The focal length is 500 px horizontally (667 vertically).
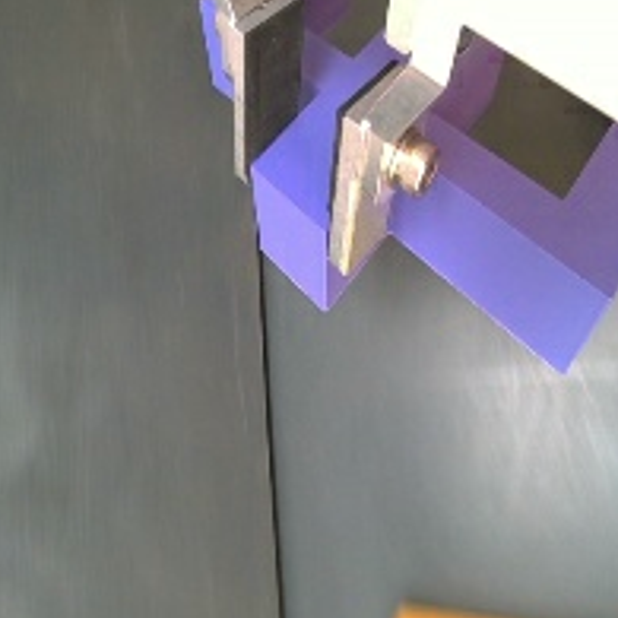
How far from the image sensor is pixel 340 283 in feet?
0.572

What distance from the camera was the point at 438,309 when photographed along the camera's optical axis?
280 mm

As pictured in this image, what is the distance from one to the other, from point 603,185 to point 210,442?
222mm

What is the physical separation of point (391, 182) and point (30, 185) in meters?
0.216

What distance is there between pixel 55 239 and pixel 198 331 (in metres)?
0.088

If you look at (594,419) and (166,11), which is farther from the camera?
(166,11)

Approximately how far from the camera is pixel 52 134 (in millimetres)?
263

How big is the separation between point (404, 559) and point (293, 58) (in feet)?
0.726

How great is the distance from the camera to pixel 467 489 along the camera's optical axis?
0.275m

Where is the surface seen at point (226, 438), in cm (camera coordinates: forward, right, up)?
(29.8, -5.0, -5.9)

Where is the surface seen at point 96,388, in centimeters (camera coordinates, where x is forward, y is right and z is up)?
(26.7, -11.7, -3.3)

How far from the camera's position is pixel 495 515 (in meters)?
0.270

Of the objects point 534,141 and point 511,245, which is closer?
point 511,245

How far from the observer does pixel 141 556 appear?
0.274 m

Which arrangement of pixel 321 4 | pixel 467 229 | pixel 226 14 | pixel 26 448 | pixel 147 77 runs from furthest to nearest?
pixel 147 77 → pixel 26 448 → pixel 321 4 → pixel 467 229 → pixel 226 14

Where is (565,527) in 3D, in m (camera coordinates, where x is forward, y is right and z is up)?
(0.258, 0.128, -0.082)

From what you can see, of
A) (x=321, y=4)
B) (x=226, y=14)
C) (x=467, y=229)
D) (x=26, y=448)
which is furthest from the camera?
(x=26, y=448)

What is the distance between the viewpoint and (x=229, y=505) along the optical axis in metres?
0.298

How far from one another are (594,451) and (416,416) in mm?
86

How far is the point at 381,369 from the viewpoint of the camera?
11.50 inches

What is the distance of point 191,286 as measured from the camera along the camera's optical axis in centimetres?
29.3

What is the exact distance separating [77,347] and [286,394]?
12.6 centimetres

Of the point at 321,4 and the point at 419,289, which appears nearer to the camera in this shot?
the point at 321,4
